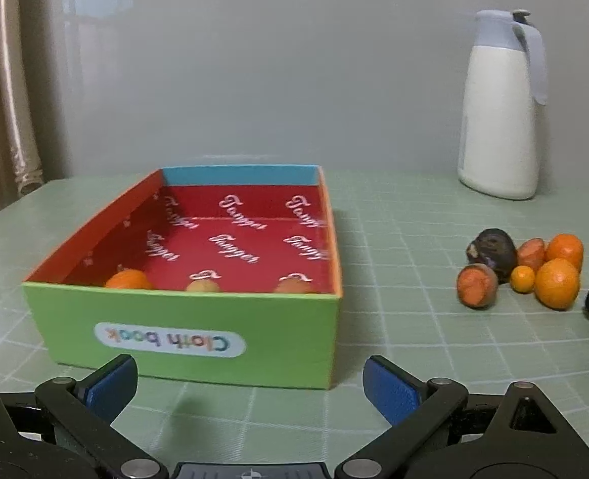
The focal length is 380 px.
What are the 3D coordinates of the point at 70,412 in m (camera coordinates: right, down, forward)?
(-0.051, 0.040, 0.069)

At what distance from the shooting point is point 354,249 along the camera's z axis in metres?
0.338

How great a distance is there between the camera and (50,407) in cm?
6.9

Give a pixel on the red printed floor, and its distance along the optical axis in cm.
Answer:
(235, 232), 36.0 cm

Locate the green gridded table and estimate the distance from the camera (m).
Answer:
(404, 218), 0.408 m

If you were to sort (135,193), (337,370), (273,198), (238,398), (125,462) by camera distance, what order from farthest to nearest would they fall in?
(273,198)
(135,193)
(337,370)
(238,398)
(125,462)

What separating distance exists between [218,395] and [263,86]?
52.4 centimetres

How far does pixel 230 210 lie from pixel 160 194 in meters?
0.076

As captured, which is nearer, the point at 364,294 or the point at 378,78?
the point at 364,294

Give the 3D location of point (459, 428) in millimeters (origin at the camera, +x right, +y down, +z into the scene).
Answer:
(46, 49, 85)

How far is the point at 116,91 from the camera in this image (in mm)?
598

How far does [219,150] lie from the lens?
63.1 centimetres

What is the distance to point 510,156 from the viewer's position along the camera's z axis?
453 millimetres

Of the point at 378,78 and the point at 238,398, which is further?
the point at 378,78

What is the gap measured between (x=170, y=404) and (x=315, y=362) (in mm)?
75

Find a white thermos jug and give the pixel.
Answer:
(500, 106)

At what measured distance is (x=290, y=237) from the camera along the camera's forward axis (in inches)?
13.81

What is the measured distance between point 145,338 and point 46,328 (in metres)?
0.064

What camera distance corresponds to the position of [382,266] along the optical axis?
0.308 meters

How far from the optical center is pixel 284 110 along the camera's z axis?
59.5 centimetres
